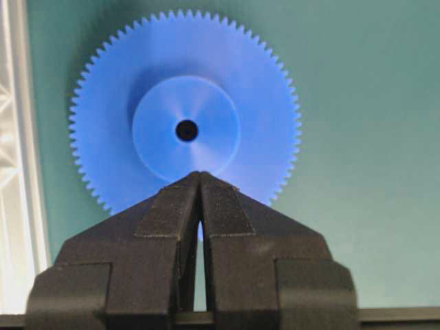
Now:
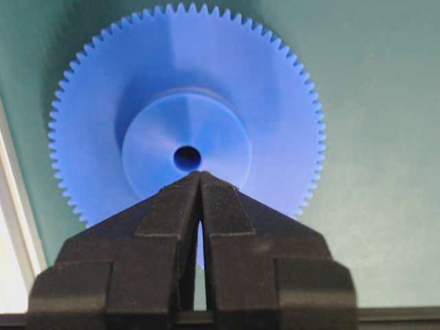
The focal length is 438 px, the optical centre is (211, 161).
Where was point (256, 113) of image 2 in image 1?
[244, 99]
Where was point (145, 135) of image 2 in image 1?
[152, 110]
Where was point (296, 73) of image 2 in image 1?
[276, 66]
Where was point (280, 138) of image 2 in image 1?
[263, 120]
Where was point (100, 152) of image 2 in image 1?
[112, 128]
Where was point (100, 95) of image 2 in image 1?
[116, 79]
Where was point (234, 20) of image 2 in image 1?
[227, 23]
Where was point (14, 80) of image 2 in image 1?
[43, 70]
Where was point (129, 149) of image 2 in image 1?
[138, 122]
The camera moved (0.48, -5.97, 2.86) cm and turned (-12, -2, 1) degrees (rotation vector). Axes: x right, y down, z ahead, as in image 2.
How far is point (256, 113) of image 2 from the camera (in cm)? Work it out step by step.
Match in image 1: (244, 99)
Lens distortion: small
Without the rotation = (244, 99) rotated by (12, 2, -1) degrees = (260, 0)
Disparity in y = 0 - 113 = -113 px
Pixels from centre = 0 - 161 = -161 px
Depth = (focal length * move down - pixels from centre * move ahead) / disparity = (438 * (-5.97) - (-161) * 2.86) / (-113) = (-2614.86 - (-460.46)) / (-113) = -2154.4 / (-113) = 19.1 cm
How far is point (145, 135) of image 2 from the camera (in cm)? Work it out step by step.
Match in image 1: (152, 110)
Lens distortion: small
Without the rotation = (152, 110) rotated by (12, 2, -1) degrees = (163, 15)
Disparity in y = 15 - 135 = -120 px
Pixels from centre = 15 - 161 = -146 px
Depth = (focal length * move down - pixels from centre * move ahead) / disparity = (438 * (-5.97) - (-146) * 2.86) / (-120) = (-2614.86 - (-417.56)) / (-120) = -2197.3 / (-120) = 18.3 cm
